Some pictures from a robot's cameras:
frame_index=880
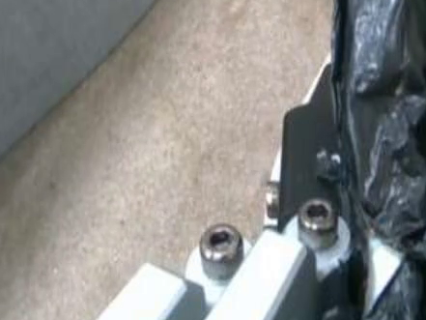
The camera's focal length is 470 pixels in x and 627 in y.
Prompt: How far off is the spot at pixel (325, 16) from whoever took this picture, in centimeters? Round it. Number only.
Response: 56

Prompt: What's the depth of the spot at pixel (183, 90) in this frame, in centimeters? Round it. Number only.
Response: 57

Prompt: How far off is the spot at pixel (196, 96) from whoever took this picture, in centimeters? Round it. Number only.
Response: 56

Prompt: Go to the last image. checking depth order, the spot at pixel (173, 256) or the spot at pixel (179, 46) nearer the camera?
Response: spot at pixel (173, 256)

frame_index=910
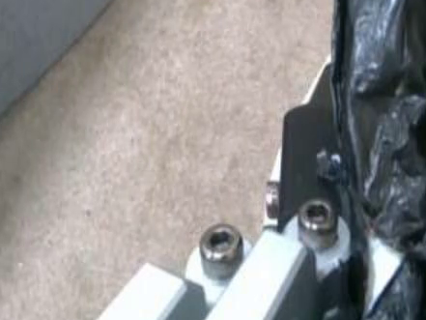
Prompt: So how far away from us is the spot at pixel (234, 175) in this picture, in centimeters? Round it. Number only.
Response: 49

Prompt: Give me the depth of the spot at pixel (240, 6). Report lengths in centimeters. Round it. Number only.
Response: 58

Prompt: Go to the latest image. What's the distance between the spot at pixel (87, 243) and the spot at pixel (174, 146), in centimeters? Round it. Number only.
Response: 11

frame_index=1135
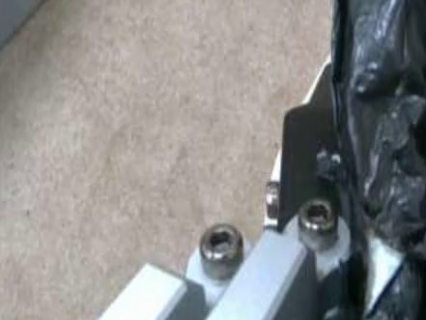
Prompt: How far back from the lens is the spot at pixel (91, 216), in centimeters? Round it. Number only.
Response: 48

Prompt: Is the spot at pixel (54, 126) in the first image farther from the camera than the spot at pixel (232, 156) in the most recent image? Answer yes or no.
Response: yes

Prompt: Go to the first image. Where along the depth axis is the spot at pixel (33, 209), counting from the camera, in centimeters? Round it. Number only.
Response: 56

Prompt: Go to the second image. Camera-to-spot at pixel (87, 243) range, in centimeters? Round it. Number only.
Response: 51

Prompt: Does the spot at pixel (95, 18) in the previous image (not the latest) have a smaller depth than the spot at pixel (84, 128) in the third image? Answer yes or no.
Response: no

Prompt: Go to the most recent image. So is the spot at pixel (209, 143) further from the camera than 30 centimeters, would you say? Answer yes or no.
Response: yes

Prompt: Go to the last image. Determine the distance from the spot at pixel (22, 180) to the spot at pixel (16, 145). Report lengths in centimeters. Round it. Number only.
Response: 4

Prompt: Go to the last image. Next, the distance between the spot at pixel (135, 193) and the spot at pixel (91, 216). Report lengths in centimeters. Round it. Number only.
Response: 4

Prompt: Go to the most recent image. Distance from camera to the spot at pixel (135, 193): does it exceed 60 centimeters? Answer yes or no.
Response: no

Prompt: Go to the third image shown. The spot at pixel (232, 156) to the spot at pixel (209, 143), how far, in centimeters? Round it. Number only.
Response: 3

